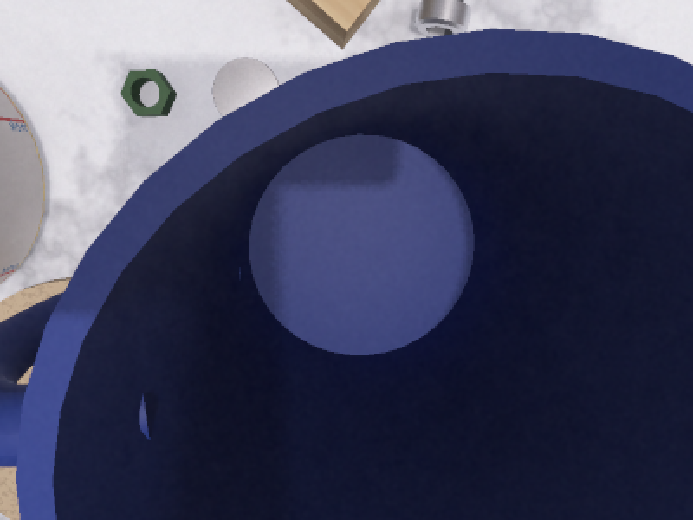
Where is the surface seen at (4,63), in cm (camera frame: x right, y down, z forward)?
(-10.5, -6.0, 12.6)

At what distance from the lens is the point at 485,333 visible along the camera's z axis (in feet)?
0.409

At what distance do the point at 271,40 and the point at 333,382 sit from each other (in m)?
0.106

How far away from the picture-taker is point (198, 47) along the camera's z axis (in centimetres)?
12.9

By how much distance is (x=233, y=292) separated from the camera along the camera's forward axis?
0.113m

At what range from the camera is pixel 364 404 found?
0.123 metres

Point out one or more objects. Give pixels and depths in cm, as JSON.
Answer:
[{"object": "nut", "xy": [136, 87], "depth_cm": 12.7}, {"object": "coin", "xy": [241, 84], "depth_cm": 13.1}, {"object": "mug", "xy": [414, 328], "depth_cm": 15.2}]

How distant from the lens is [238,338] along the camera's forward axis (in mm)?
108

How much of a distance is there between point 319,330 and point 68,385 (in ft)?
0.382

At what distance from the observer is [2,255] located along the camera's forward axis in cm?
12.3

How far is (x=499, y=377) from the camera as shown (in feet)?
0.360

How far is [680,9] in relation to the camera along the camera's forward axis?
5.35 inches

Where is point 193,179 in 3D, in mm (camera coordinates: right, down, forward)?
(-11, -6, 32)
